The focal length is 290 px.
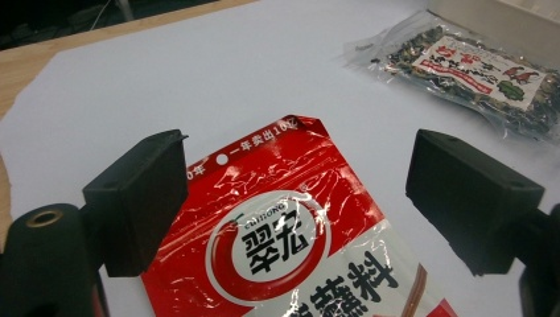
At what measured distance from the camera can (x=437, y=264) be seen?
194 millimetres

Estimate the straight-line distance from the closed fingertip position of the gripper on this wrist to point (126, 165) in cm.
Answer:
5.6

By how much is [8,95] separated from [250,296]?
32.8cm

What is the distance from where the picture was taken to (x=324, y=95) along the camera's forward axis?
30.6 cm

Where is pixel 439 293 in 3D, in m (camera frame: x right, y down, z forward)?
(0.098, 0.083, 0.175)

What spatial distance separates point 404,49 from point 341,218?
0.838 ft

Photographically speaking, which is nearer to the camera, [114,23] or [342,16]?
[342,16]

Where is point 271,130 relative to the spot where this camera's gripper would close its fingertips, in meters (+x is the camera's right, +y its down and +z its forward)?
(-0.011, -0.017, 0.105)

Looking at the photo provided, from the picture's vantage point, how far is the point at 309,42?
1.230 ft

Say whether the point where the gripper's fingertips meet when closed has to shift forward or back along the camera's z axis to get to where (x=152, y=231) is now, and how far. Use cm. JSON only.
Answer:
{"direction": "back", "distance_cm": 3.0}

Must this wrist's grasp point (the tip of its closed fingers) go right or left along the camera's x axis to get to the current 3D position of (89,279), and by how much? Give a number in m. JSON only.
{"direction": "left", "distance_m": 0.039}

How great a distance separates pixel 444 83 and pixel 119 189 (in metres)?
0.326

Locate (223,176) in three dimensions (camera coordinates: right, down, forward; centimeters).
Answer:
(-3.9, 1.2, 19.9)

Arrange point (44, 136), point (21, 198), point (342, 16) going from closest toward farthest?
point (21, 198) → point (44, 136) → point (342, 16)

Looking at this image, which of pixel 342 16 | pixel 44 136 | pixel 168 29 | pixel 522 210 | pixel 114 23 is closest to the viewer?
pixel 522 210

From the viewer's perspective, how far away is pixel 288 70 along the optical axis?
0.333 meters

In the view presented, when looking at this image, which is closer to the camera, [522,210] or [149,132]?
[522,210]

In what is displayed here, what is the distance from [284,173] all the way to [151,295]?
11.2 centimetres

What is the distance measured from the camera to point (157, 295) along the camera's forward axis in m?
0.167

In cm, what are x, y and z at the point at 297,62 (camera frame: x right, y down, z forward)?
(2.1, -11.6, 34.4)

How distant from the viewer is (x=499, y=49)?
14.29 inches

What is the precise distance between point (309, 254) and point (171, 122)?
0.178 m

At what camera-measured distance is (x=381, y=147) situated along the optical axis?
26.2 cm

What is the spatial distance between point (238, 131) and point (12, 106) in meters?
0.223

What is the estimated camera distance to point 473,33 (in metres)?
0.392

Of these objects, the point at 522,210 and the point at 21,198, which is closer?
the point at 522,210

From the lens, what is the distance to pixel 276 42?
371 mm
